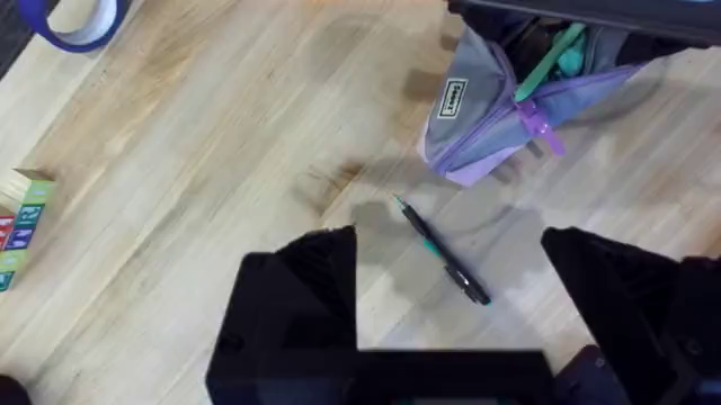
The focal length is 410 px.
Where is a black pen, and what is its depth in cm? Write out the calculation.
Position in the image: (444, 253)
Edge pixels: (396, 198), (486, 305)
Apparent size = sqrt((486 - 396)^2 + (305 - 198)^2) = 140 px
True size ≈ 14.1 cm
Distance = focal length * true size / apparent size = 410 * 14.1 / 140 = 41.3 cm
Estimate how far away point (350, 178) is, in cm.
44.1
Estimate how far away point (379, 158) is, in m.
0.437
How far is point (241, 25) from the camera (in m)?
0.457
